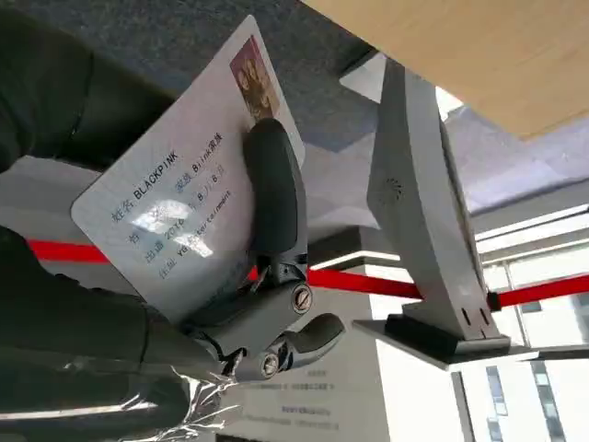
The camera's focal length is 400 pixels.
### In terms of distance to the camera, which is greater: the spot at pixel (x=518, y=240) or the spot at pixel (x=543, y=123)?
spot at pixel (x=518, y=240)

### Quick check: how far is the spot at pixel (x=345, y=373) from the spot at pixel (x=373, y=361)? Answer in m. Round it.
0.3

### Distance between the spot at pixel (x=543, y=123) and the spot at pixel (x=441, y=298) please
Answer in m. Round it.
0.7

### Quick one: the spot at pixel (x=441, y=298) or the spot at pixel (x=534, y=382), which is farther out from the camera?
spot at pixel (x=534, y=382)

### Tell me the distance from the camera to the spot at pixel (x=345, y=373). Answer in m. Round it.
3.1

### How far into the scene is the spot at pixel (x=509, y=98), counting from the camera? Answer in m. Round it.
0.4

### Give the depth of the spot at pixel (x=373, y=361) relative to the camera. Answer in m. Round it.
3.0

### Can you measure the spot at pixel (x=509, y=98) to the spot at pixel (x=518, y=240)? Answer in m. Round it.
3.4

